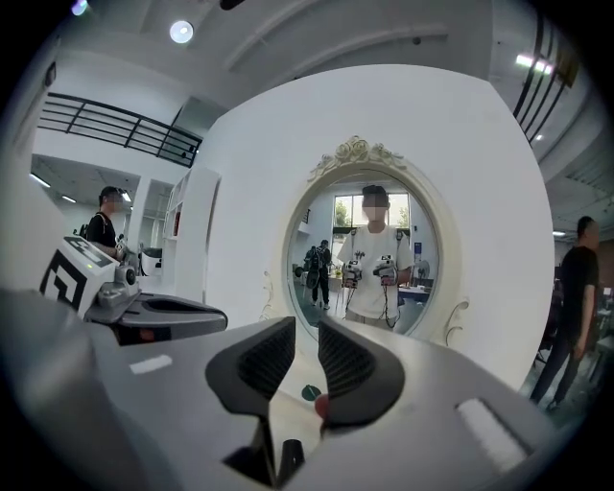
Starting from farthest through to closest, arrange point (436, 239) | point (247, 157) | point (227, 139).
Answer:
point (227, 139) → point (247, 157) → point (436, 239)

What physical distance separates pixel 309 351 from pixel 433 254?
1.459 feet

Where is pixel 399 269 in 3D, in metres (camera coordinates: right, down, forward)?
(0.242, 0.066, 0.333)

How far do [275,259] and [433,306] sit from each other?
47.8 cm

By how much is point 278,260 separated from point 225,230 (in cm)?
62.5

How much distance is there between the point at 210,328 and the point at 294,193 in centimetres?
46.1

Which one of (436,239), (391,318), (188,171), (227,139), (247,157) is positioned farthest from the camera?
(227,139)

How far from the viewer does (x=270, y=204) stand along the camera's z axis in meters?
0.607

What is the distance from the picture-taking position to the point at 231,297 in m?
0.744

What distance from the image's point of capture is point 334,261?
431 mm

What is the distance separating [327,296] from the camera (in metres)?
0.428

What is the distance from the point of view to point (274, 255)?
50.1cm

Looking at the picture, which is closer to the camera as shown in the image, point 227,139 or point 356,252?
point 356,252

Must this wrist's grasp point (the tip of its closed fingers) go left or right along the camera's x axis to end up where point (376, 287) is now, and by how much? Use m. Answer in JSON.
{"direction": "right", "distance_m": 0.199}

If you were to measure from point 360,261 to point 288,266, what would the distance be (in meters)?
0.240

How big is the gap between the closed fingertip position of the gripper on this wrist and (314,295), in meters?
0.362

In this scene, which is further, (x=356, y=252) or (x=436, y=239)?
(x=356, y=252)

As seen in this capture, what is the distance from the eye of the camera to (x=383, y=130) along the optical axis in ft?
1.151

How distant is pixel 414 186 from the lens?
0.294 meters

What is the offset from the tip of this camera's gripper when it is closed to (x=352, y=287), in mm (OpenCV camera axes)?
(141, 70, 288)

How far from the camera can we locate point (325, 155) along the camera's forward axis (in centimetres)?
41.4

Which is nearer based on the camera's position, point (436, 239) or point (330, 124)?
point (436, 239)

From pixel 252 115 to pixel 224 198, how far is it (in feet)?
2.593

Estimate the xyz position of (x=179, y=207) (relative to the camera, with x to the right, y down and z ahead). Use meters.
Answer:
(-1.142, -0.336, 1.037)

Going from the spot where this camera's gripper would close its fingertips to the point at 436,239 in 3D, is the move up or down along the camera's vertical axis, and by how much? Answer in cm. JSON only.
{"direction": "up", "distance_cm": 6.6}

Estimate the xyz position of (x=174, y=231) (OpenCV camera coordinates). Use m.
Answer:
(-1.208, -0.120, 1.044)

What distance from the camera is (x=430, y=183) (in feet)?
0.897
